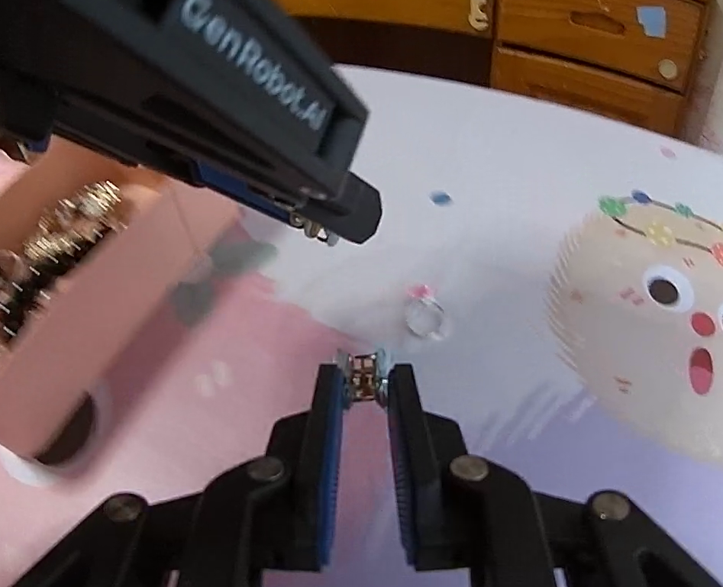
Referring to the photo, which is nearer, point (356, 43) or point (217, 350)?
point (217, 350)

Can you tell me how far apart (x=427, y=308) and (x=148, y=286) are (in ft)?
0.426

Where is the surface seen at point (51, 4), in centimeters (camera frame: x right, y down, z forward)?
(-3.1, -2.7, 3.2)

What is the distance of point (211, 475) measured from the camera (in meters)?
0.159

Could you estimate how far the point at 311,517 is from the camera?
2.80 inches

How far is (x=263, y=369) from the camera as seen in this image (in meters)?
0.188

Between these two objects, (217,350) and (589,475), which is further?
(217,350)

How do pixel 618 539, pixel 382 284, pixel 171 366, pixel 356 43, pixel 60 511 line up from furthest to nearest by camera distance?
1. pixel 356 43
2. pixel 382 284
3. pixel 171 366
4. pixel 60 511
5. pixel 618 539

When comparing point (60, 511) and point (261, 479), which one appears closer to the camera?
point (261, 479)

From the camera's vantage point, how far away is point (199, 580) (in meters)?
0.052

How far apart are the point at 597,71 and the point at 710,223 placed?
53.4 centimetres

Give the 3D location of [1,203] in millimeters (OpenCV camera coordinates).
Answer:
(-219, -50, 218)

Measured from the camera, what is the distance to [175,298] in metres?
0.216

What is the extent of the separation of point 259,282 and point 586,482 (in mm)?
166

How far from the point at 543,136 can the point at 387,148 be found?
10.7 centimetres

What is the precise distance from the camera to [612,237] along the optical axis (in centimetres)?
22.0

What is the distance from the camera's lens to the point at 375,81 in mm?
347

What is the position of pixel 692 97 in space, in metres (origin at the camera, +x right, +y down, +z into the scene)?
(0.530, -0.300, 0.557)

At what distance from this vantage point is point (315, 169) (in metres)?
0.075

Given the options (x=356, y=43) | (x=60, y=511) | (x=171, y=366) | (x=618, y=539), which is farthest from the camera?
(x=356, y=43)

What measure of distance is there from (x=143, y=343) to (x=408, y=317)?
0.399 feet

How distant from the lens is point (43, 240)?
0.771ft

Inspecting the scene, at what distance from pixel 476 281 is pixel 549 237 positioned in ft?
0.166
